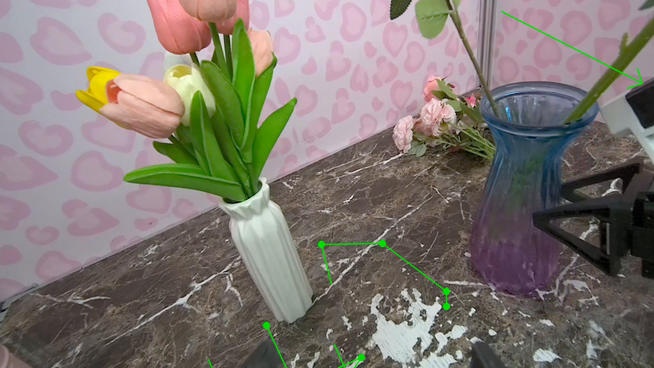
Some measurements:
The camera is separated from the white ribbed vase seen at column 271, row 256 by 331 millimeters.
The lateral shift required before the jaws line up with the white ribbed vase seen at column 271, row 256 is 108 millimeters left.
